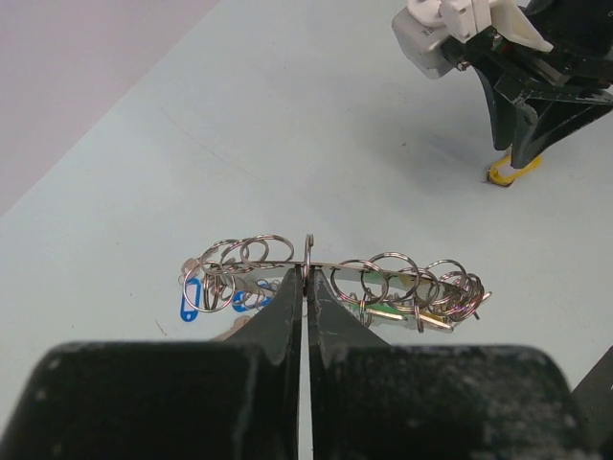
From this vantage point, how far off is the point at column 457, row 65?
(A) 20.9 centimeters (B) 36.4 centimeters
A
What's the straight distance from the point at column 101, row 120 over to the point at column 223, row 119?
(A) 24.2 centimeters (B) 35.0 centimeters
A
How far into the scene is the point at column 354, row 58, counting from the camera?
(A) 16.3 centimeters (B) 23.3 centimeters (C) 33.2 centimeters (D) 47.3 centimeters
D
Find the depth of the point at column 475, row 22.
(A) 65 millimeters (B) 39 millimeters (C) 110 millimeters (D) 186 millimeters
D
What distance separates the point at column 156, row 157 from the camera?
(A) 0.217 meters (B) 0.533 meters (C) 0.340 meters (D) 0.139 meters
B
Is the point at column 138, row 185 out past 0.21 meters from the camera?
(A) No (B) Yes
B
